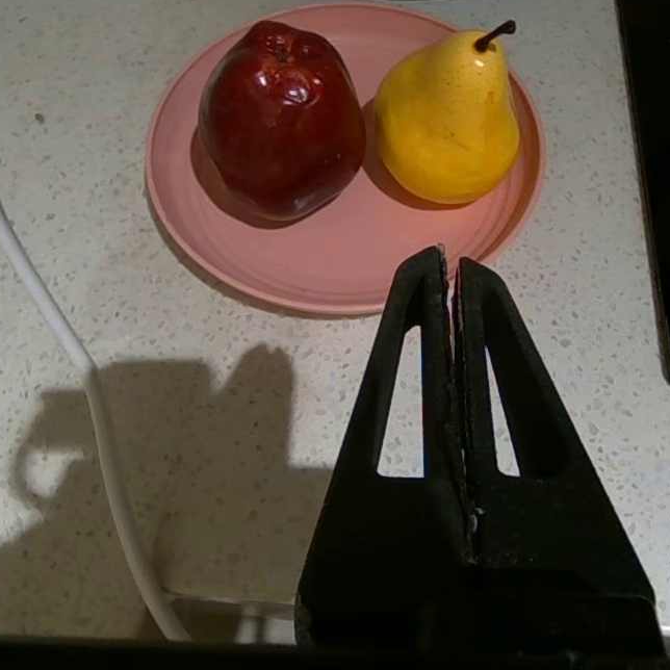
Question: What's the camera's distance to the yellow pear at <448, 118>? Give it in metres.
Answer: 0.292m

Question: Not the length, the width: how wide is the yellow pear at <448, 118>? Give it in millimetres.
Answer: 64mm

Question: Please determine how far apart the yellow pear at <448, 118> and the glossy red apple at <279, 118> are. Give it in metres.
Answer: 0.073m

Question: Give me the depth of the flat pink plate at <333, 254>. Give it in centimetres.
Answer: 32.8cm

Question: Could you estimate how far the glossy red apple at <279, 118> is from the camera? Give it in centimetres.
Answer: 27.4cm

